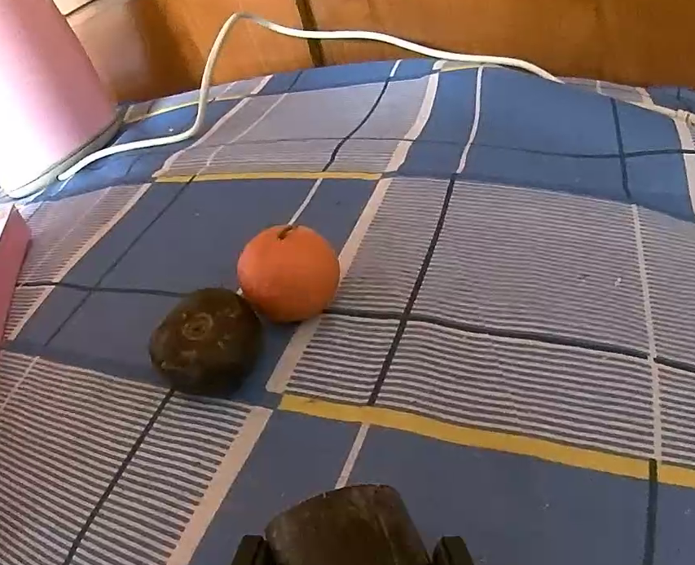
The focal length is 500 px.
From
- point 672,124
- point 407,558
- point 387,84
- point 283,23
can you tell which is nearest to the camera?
point 407,558

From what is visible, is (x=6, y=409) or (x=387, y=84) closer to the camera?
(x=6, y=409)

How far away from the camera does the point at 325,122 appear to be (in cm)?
35.5

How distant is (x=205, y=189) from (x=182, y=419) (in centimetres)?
18.0

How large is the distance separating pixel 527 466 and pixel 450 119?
25.5 cm

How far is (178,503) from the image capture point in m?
0.14

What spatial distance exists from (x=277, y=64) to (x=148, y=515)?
0.47 meters

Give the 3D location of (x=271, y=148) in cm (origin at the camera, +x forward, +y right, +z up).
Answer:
(33.6, -5.1, 9.4)

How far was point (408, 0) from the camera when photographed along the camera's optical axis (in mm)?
414

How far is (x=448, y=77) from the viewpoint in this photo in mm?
361

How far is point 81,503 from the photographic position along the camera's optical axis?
14.6 cm

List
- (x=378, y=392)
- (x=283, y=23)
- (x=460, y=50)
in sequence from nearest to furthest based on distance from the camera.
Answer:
1. (x=378, y=392)
2. (x=460, y=50)
3. (x=283, y=23)

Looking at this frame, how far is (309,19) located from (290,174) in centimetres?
26.2

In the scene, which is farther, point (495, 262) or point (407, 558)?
point (495, 262)

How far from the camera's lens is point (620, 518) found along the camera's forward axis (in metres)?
0.11

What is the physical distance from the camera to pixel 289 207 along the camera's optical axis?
0.891 feet

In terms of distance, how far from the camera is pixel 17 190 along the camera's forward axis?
16.86 inches

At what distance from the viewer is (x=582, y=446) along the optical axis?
0.441ft

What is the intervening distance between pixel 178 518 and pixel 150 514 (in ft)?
0.04

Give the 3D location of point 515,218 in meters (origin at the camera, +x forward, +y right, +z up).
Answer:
(0.230, 0.079, 0.034)

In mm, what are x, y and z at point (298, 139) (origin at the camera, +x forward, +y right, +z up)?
(341, -33, 102)

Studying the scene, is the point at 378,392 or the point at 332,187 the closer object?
the point at 378,392

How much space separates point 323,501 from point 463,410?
69 mm
